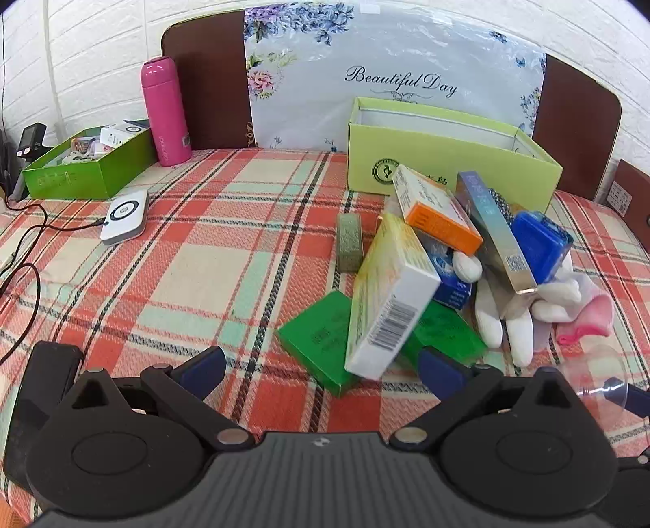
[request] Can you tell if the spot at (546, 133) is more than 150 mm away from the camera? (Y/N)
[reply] Y
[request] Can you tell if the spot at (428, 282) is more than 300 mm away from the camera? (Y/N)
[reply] N
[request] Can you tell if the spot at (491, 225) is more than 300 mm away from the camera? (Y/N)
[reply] N
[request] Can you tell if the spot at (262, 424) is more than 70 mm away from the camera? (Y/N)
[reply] Y
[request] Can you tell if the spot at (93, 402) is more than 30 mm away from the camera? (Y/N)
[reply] Y
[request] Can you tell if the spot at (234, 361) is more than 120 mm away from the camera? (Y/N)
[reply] Y
